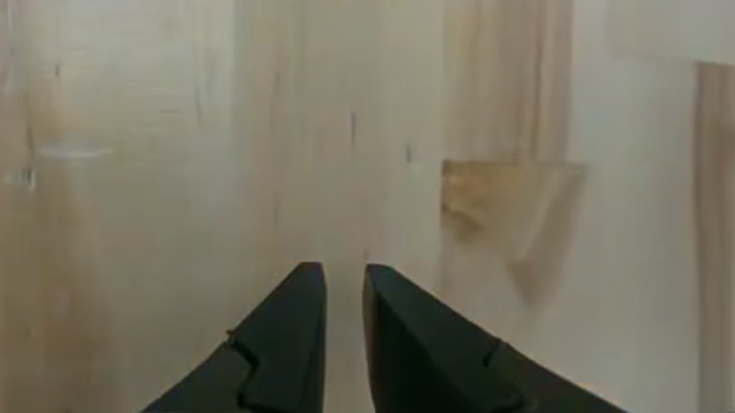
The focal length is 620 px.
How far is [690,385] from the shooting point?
0.171 metres

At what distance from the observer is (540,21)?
140 mm

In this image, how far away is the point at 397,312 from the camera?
8.5cm

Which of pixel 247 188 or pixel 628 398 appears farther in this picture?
pixel 628 398

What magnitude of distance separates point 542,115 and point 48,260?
0.347 ft

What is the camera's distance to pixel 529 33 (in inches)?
5.45

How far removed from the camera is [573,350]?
0.493ft

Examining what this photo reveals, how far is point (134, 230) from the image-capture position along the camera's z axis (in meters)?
0.097

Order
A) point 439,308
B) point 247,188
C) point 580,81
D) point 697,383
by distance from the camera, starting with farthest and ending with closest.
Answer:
point 697,383 → point 580,81 → point 247,188 → point 439,308

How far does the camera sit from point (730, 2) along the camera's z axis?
0.559ft

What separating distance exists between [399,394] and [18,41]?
75 mm

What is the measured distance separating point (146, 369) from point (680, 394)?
136 mm

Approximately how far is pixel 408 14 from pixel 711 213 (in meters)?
0.103

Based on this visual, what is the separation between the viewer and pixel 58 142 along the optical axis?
9.0 cm

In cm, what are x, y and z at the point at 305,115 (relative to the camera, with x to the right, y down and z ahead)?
(-1.2, -1.7, 11.6)

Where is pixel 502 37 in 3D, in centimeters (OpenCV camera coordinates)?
(2.8, -3.6, 13.5)

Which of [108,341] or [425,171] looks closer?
[108,341]

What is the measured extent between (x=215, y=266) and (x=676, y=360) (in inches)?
4.89

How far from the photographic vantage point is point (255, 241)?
110 mm

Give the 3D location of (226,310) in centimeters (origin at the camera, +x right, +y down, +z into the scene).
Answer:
(-2.5, 1.8, 10.6)

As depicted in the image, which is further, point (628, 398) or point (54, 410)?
point (628, 398)

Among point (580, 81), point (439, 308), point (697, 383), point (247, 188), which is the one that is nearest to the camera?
point (439, 308)
